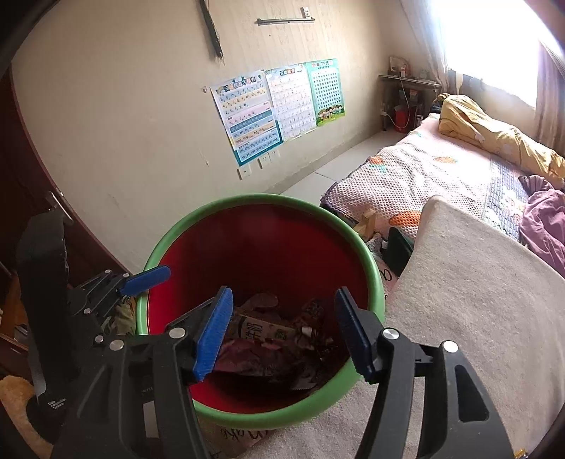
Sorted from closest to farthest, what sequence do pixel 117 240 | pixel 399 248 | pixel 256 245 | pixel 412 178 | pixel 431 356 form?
pixel 431 356, pixel 256 245, pixel 399 248, pixel 412 178, pixel 117 240

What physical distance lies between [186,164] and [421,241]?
3.999 feet

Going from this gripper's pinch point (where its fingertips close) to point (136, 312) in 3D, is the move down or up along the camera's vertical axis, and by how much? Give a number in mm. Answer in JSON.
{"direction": "down", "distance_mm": 37}

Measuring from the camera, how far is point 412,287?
0.638ft

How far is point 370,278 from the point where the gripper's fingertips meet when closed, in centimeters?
7.5

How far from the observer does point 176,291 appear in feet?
0.776

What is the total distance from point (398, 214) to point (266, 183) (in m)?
1.083

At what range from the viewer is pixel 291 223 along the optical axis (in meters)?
0.250

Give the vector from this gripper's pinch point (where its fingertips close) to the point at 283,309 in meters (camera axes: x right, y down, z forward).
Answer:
(-0.002, 0.076, 0.199)

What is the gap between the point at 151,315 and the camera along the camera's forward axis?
183 mm

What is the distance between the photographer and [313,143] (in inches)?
65.12

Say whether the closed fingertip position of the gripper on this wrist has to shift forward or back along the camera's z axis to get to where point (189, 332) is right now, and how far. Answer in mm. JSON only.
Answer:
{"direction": "back", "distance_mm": 56}

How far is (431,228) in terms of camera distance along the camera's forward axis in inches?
9.32

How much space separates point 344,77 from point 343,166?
0.842 metres

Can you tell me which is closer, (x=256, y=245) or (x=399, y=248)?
(x=256, y=245)

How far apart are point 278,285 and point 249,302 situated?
5.8cm

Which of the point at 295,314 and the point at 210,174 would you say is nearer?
the point at 295,314

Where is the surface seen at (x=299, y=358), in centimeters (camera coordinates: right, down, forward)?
(2.1, 15.4, 24.6)

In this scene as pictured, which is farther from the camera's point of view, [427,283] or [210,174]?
[210,174]

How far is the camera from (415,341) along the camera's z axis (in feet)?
0.520

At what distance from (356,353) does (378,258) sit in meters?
0.649

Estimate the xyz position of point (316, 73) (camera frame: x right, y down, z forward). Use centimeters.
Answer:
(25.8, -126.3, 130.6)

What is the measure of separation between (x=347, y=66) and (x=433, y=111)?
908 millimetres

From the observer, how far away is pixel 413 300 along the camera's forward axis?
185 mm

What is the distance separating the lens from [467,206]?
64.2 centimetres

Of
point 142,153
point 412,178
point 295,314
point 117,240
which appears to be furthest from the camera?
point 117,240

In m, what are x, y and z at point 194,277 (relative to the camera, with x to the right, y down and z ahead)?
(-0.116, 0.051, 0.262)
